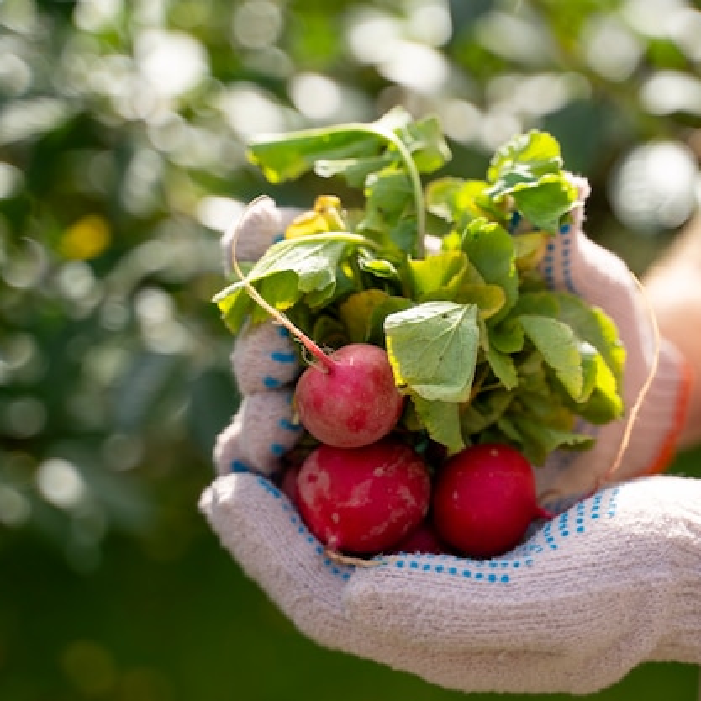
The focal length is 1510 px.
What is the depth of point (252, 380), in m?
0.606
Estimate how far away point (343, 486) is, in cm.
59.0
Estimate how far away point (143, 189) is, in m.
0.769
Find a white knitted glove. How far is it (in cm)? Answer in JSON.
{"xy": [548, 590], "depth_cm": 55.6}
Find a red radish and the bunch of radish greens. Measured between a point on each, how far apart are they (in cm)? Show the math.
Red radish: at (362, 495), depth ≈ 58.6 cm
Bunch of radish greens: at (439, 284), depth ≈ 59.0 cm
Difference across the image ≈ 8.7 cm
Depth difference = 59.0 - 58.6 = 0.4 cm
Distance = sqrt(difference across the image^2 + depth difference^2) = sqrt(8.7^2 + 0.4^2) = 8.7 cm
